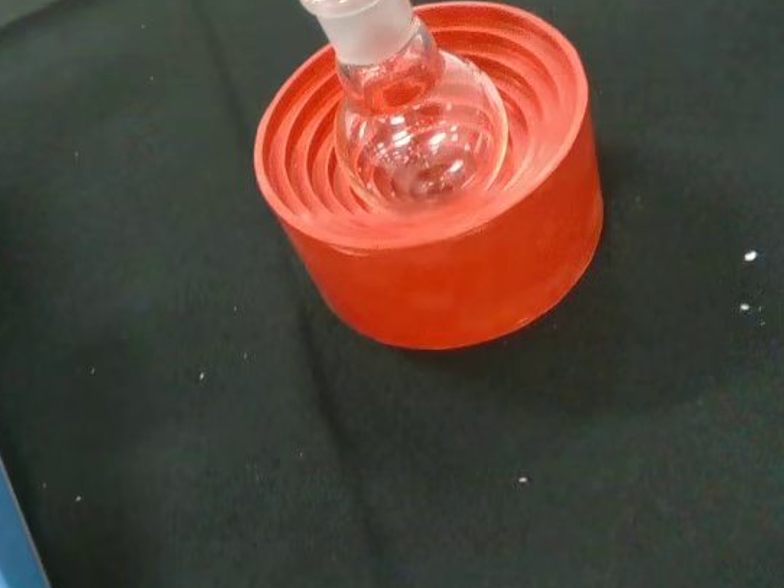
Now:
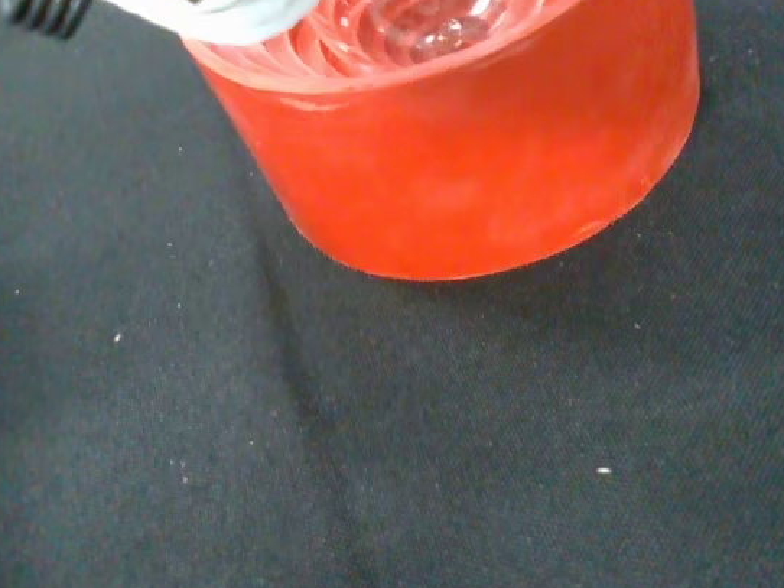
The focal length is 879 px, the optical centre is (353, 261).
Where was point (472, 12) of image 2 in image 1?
[451, 169]
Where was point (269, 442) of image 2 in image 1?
[312, 455]
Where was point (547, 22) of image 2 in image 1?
[495, 216]
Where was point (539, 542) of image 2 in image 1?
[482, 523]
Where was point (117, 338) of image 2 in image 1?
[202, 376]
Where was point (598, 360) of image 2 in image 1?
[524, 410]
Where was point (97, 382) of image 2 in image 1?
[190, 407]
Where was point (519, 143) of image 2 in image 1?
[479, 276]
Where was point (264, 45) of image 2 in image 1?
[315, 191]
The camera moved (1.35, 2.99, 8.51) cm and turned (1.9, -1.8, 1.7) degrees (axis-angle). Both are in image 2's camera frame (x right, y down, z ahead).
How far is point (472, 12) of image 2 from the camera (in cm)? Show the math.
Match in image 1: (451, 169)
Lens distortion: small
Corrected for the turn = (451, 169) rotated by (-1.9, 1.8, -1.7) degrees = (476, 195)
Shift in y = 195 - 12 = 183 px
Pixels from centre = 195 - 261 = -66 px
Depth = (focal length * move down - pixels from centre * move ahead) / shift = (879 * 2.99 - (-66) * 8.51) / 183 = (2628.21 - (-561.66)) / 183 = 3189.87 / 183 = 17.4 cm
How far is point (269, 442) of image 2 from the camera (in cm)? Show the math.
Match in image 1: (312, 455)
Lens distortion: small
Corrected for the turn = (312, 455) rotated by (-1.9, 1.8, -1.7) degrees = (346, 486)
Shift in x = 346 - 269 = 77 px
Pixels from centre = 346 - 353 = -7 px
Depth = (focal length * move right - pixels from centre * move ahead) / shift = (879 * 1.35 - (-7) * 8.51) / 77 = (1186.65 - (-59.57)) / 77 = 1246.22 / 77 = 16.2 cm
